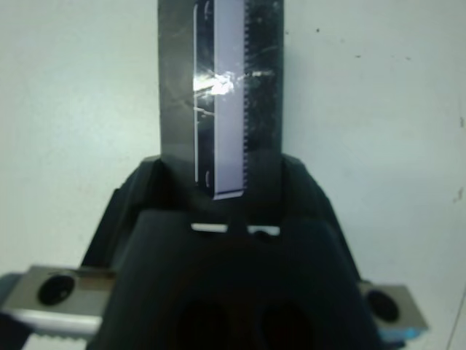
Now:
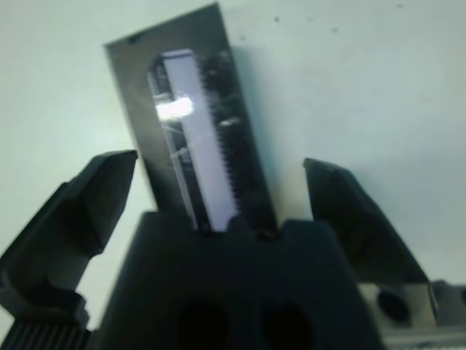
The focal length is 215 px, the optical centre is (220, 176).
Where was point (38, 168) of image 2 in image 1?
[44, 74]
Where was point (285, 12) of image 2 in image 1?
[323, 28]
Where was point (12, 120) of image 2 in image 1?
[34, 19]
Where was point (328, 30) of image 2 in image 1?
[351, 55]
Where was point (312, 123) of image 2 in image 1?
[318, 123]
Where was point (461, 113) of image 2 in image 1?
[427, 153]
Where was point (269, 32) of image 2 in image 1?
[306, 38]
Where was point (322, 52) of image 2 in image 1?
[342, 70]
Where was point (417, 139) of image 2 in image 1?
[391, 162]
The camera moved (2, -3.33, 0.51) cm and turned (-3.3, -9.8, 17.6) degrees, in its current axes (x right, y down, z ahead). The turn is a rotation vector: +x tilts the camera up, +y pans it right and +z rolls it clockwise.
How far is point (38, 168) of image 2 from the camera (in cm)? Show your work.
Match in image 1: (44, 74)
Lens distortion: small
Without the rotation = (44, 74) rotated by (3.3, 9.8, -17.6) degrees = (74, 120)
Disparity in y = 120 − 168 = -48 px
Pixels from centre = 120 − 176 = -56 px
Depth = (focal length × move down − pixels from centre × move ahead) / disparity = (215 × (-3.33) − (-56) × 0.51) / (-48) = (-715.95 − (-28.56)) / (-48) = -687.39 / (-48) = 14.3 cm
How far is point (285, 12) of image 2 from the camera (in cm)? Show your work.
Match in image 1: (323, 28)
Lens distortion: small
Without the rotation = (323, 28) rotated by (3.3, 9.8, -17.6) degrees = (317, -39)
Disparity in y = -39 − 12 = -51 px
Pixels from centre = -39 − 176 = -215 px
Depth = (focal length × move down − pixels from centre × move ahead) / disparity = (215 × (-3.33) − (-215) × 0.51) / (-51) = (-715.95 − (-109.65)) / (-51) = -606.3 / (-51) = 11.9 cm
